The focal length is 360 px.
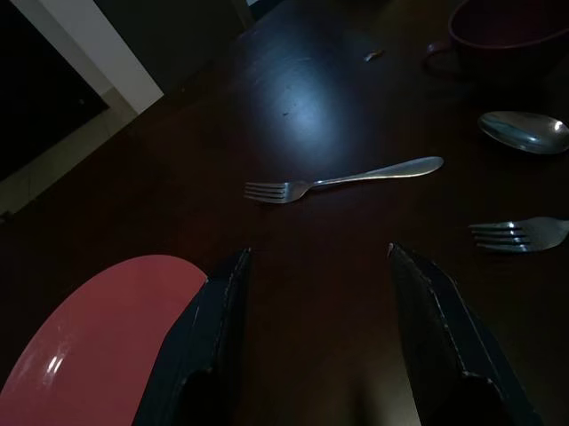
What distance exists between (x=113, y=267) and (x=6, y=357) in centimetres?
13.2

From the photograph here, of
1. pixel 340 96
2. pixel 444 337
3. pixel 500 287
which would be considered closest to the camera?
pixel 444 337

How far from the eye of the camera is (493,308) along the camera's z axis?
206 millimetres

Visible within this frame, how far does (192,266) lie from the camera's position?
1.016ft

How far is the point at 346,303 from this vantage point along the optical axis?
0.801 feet

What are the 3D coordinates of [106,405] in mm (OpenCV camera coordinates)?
(-140, 147, 274)

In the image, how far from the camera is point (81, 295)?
0.339 metres

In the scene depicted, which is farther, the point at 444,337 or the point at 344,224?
the point at 344,224

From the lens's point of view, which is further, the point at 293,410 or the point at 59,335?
the point at 59,335

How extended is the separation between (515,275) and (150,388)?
0.218 meters

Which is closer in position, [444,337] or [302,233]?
[444,337]

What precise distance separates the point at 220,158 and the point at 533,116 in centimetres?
29.1

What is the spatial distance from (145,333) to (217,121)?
0.269 m

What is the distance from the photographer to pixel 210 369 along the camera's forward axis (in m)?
0.064

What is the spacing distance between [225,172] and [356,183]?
149 millimetres

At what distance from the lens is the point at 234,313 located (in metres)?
0.081

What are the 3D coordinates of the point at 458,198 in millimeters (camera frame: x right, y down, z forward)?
(122, -11, 257)

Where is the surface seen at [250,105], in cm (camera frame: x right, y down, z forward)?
(-4.8, -13.6, 45.0)

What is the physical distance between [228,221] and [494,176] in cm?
22.1

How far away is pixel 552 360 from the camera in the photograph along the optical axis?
182mm

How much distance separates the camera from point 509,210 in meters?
0.236

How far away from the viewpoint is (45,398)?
0.296 metres

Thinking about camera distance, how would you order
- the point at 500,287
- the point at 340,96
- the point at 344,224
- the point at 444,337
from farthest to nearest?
the point at 340,96
the point at 344,224
the point at 500,287
the point at 444,337
